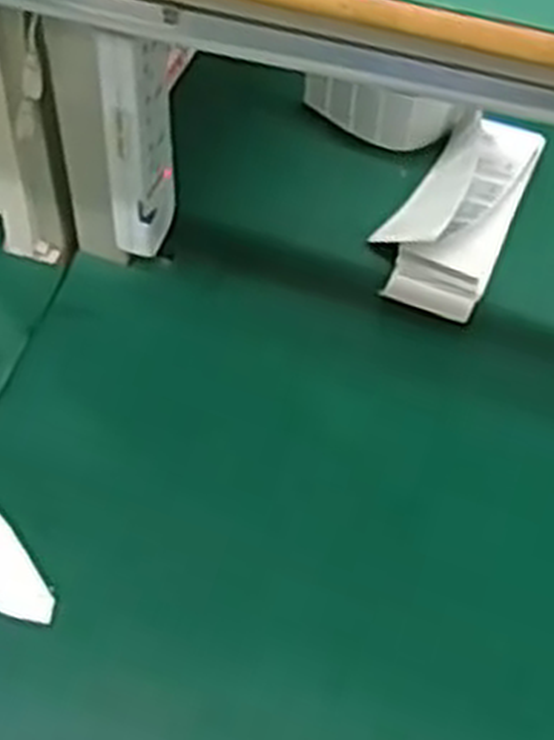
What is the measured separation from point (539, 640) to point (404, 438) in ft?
0.53

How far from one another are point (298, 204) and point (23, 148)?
0.26 meters

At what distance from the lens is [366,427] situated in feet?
2.84

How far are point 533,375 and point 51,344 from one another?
371mm

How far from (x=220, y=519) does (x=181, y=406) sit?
97 millimetres

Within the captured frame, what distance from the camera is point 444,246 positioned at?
95.8 cm

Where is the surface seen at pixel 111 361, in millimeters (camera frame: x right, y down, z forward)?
(-128, -7, 911)

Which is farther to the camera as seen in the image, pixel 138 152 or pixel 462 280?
pixel 462 280

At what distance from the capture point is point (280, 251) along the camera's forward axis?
98.0 cm

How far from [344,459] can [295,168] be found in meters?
0.30

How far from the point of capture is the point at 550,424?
881mm

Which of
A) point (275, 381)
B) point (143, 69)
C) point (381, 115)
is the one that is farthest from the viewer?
point (381, 115)

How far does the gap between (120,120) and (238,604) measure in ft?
1.10

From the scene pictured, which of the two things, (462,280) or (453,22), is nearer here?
(453,22)

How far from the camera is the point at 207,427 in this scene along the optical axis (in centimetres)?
87.1

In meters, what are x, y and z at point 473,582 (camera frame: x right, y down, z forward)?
(0.131, 0.141, 0.818)

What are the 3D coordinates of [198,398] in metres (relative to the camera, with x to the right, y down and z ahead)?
(-0.058, 0.020, 0.887)

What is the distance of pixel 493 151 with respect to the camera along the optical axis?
99.2 cm

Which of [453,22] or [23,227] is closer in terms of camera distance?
[453,22]

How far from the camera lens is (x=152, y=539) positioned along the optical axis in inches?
32.38

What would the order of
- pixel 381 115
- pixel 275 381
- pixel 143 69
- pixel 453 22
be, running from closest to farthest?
pixel 453 22 < pixel 143 69 < pixel 275 381 < pixel 381 115

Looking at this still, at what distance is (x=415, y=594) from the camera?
0.82m

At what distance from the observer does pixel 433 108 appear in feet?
3.33
